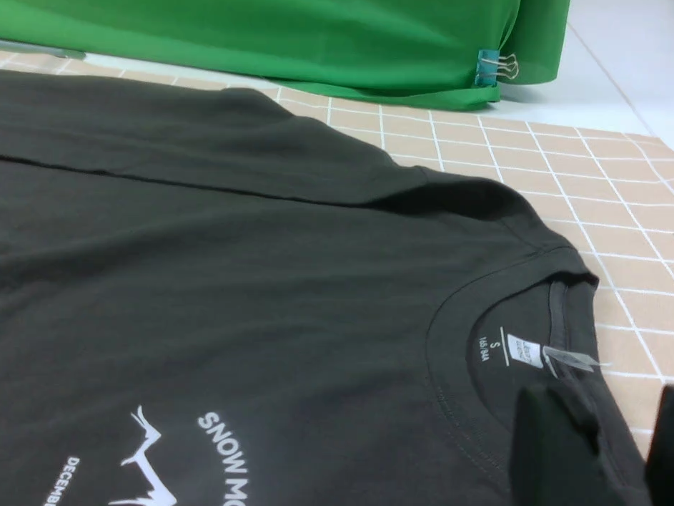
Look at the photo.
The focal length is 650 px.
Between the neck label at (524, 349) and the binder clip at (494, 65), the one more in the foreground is the neck label.
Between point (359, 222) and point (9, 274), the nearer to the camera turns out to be point (9, 274).
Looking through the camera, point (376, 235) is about 434 mm away.
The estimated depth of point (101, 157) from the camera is 475 mm.
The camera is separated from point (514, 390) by 328 mm.
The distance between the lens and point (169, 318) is 347 mm.
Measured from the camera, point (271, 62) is 630 mm away.
